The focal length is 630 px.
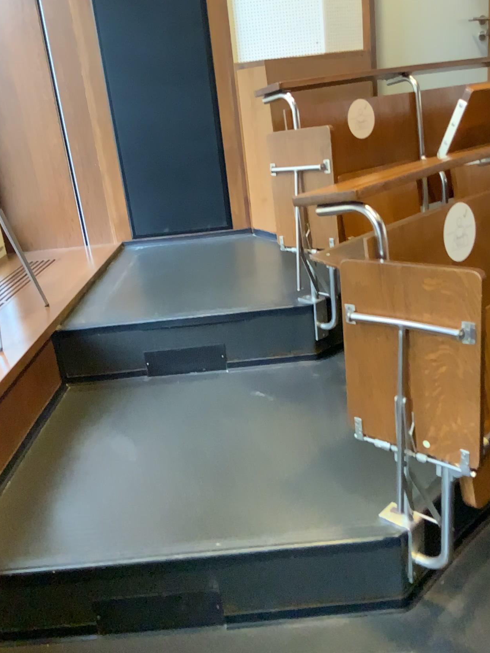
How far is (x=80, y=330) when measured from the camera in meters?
2.36

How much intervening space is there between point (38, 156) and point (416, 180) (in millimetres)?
2148

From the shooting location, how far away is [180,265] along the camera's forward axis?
2.96 meters

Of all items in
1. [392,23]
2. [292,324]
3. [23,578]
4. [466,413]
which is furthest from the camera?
[392,23]

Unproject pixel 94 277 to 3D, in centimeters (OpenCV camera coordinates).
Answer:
(-70, -23, 292)

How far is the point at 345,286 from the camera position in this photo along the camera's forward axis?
131 centimetres

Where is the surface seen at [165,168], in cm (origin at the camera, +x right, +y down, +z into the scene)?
(-43, -86, 338)

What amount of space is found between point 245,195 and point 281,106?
3.99 ft

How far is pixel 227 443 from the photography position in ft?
6.18

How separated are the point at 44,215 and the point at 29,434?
179 centimetres

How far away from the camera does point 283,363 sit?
7.72 feet

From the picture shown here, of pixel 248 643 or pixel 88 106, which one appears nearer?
pixel 248 643

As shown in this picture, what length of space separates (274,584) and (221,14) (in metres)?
2.72

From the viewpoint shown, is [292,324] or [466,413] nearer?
[466,413]

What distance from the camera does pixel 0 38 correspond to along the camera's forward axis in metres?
3.14

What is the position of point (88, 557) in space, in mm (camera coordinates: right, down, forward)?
(-360, 534, 1469)

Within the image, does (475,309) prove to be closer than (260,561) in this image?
Yes

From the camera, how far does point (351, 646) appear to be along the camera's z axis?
4.68 feet

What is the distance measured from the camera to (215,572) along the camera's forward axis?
1.50 meters

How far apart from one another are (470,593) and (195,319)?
129 cm

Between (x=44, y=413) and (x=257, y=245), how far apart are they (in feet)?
4.76

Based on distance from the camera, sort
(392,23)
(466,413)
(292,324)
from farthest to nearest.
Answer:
1. (392,23)
2. (292,324)
3. (466,413)

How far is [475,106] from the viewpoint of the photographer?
67.0 inches
